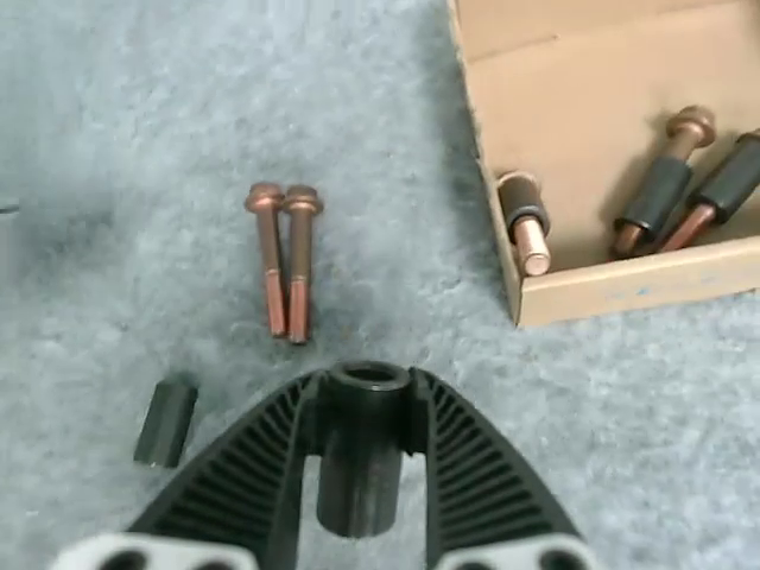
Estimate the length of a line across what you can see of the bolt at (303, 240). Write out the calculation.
True size ≈ 7.7 cm
Edges: (303, 185), (303, 342)
Apparent size = 342 − 185 = 157 px
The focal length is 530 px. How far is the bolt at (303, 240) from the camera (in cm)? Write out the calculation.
Depth = focal length × true size / apparent size = 530 × 7.7 / 157 = 26.0 cm
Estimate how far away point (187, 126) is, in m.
0.30
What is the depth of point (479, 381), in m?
0.22
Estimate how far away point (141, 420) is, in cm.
24.5
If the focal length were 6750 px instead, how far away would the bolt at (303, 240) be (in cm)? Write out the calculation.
Depth = focal length × true size / apparent size = 6750 × 7.7 / 157 = 331.1 cm
